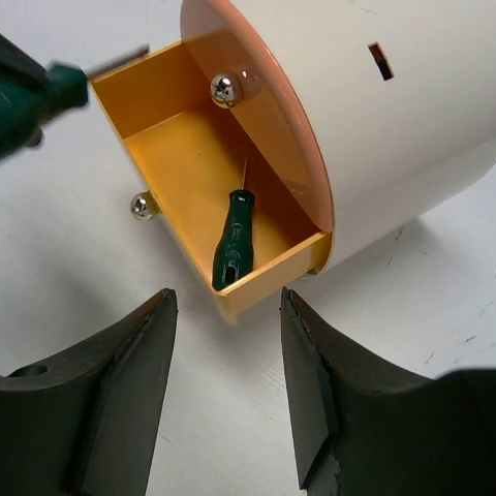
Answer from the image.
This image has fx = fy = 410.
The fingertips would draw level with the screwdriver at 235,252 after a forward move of 11.4 cm.
